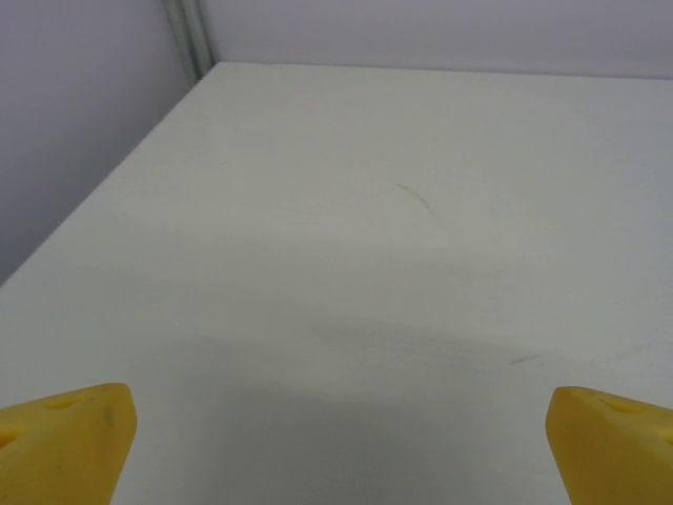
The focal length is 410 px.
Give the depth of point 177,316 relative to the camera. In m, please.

I'd say 0.227 m.

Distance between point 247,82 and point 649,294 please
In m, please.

Roughly 0.393 m.

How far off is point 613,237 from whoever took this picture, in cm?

The depth is 24.8 cm.

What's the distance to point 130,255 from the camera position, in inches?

It's roughly 10.3 in from the lens.

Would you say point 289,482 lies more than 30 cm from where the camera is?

No

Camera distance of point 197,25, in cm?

The camera is 42.0 cm from point 197,25.

